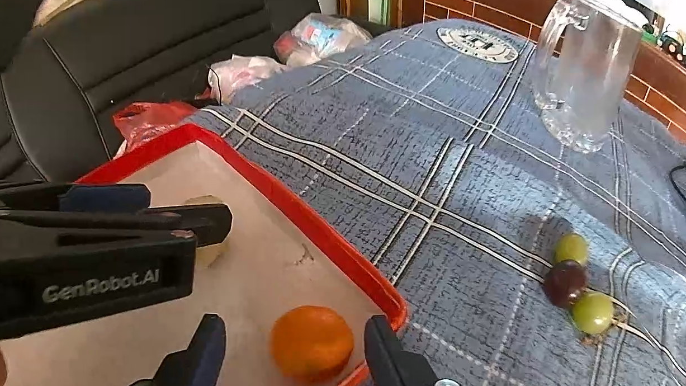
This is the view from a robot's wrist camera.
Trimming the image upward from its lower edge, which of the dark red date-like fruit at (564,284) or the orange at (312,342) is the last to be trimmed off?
The dark red date-like fruit

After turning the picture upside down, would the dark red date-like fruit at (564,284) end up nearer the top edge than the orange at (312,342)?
No

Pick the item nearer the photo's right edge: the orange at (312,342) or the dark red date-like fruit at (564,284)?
The dark red date-like fruit

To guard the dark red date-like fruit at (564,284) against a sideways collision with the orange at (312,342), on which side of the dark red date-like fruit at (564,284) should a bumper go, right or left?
Left

